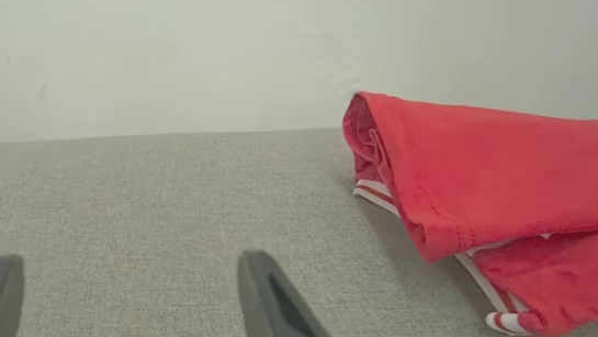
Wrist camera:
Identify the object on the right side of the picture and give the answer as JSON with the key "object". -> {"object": "red garment with white striped trim"}
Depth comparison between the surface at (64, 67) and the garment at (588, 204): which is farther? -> The surface at (64, 67).
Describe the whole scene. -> A crumpled, folded red garment with white and red striped trim lies at the right on a grey textured surface. A plain pale wall or panel rises behind it. Two dark grey gripper fingers poke in along the bottom left and centre, and the surface between them and the wall is otherwise empty.
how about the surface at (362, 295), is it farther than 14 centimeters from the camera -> Yes.
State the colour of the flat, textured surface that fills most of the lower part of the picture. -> Grey, slightly greenish
